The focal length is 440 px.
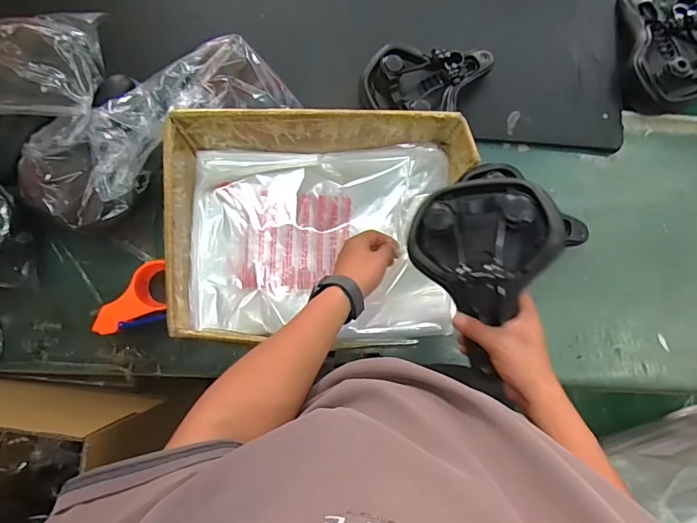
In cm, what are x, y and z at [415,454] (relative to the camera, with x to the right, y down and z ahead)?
(4.0, 11.6, 26.5)

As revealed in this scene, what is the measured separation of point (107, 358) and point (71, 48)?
1.599 feet

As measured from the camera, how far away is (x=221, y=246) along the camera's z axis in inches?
26.57

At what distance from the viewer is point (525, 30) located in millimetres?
851

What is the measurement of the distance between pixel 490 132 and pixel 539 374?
509mm

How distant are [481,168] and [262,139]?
38.1 centimetres

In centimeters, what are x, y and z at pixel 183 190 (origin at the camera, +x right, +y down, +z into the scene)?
(-23.2, -10.0, 62.6)

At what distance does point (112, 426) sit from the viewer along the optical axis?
0.586 meters

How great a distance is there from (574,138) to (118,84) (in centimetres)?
80.9

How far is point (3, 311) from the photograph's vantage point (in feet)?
2.441

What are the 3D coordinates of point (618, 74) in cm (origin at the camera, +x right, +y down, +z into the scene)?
(52.1, -36.1, 86.2)

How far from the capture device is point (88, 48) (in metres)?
0.711

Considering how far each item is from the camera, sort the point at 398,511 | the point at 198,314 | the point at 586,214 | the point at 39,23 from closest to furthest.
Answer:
the point at 398,511 → the point at 198,314 → the point at 39,23 → the point at 586,214

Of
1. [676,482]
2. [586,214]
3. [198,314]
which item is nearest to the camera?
[198,314]

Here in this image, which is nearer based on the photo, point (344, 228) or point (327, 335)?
point (327, 335)

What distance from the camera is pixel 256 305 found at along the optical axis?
2.252 feet

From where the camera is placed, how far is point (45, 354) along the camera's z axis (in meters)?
0.735

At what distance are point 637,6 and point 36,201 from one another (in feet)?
3.735

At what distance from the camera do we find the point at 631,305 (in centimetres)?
82.1

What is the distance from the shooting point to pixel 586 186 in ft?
2.738

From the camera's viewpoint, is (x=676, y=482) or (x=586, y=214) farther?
(x=676, y=482)

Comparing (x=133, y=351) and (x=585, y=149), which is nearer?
(x=133, y=351)

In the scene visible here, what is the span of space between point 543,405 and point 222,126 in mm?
543
